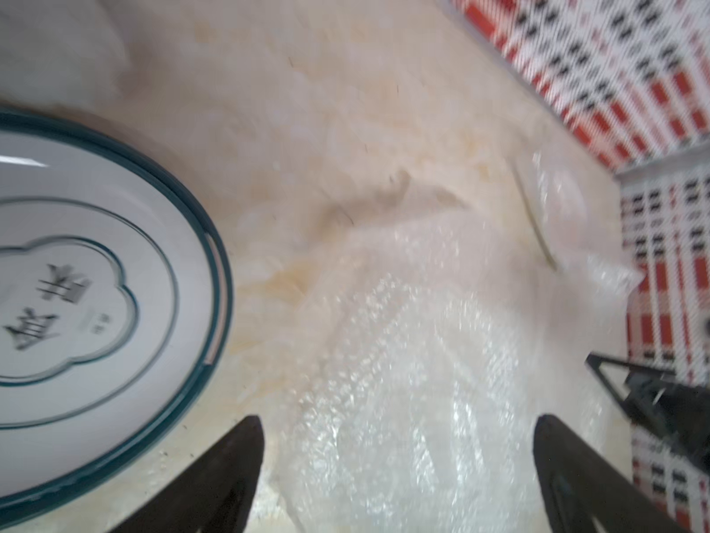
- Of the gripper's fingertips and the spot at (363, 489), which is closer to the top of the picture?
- the gripper's fingertips
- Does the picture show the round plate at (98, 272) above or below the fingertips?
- above
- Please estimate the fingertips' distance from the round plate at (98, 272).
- 0.224 m
